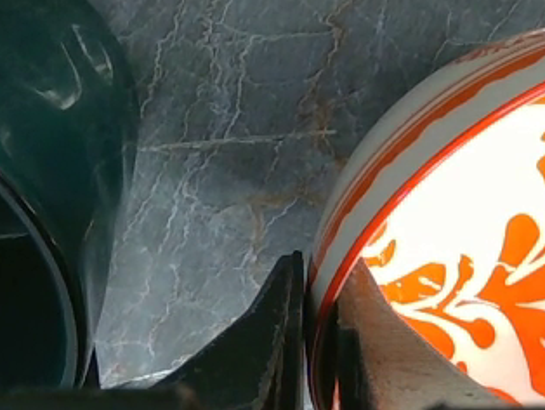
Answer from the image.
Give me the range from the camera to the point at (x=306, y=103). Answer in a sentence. The estimated depth of the point at (x=306, y=103) from the camera is 177 millimeters.
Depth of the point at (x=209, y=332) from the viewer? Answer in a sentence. The camera sees the point at (x=209, y=332) at a depth of 214 millimeters.
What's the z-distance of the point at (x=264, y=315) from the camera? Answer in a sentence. The photo places the point at (x=264, y=315) at a depth of 107 millimeters.
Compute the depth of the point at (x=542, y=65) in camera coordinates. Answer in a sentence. From the viewpoint of this photo, the point at (x=542, y=65) is 107 millimeters away.
